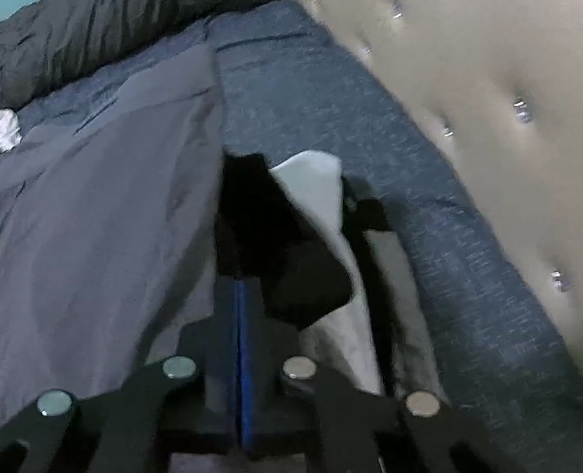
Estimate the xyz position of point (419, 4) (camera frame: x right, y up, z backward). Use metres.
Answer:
(0.125, 0.206, -0.308)

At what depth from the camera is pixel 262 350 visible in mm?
90

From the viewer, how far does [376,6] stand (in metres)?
0.392

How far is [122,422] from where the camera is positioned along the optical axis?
0.207 feet

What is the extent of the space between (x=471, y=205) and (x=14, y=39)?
1.008 metres

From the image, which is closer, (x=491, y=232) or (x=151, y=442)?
(x=151, y=442)

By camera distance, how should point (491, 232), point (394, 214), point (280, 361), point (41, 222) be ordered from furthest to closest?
point (394, 214) > point (491, 232) > point (41, 222) > point (280, 361)

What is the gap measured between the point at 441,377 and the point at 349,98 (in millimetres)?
354

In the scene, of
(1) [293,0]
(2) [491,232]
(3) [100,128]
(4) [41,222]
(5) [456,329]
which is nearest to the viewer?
(4) [41,222]

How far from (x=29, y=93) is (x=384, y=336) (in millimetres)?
905

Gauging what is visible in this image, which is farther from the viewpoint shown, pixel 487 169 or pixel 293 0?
pixel 293 0

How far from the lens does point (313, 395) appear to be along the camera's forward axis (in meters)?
0.075

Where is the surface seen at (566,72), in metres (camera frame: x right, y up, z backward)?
(0.172, 0.091, -0.184)

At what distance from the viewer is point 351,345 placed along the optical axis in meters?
0.199

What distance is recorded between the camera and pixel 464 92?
311 millimetres

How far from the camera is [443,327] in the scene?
0.310 metres

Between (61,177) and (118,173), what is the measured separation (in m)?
0.047

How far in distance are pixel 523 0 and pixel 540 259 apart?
0.200 metres

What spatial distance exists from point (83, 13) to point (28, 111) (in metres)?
0.267

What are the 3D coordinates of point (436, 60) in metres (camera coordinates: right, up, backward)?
(0.141, 0.159, -0.330)

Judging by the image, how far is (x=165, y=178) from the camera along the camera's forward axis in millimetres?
158

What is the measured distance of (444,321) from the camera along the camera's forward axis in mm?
312

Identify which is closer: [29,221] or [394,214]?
[29,221]
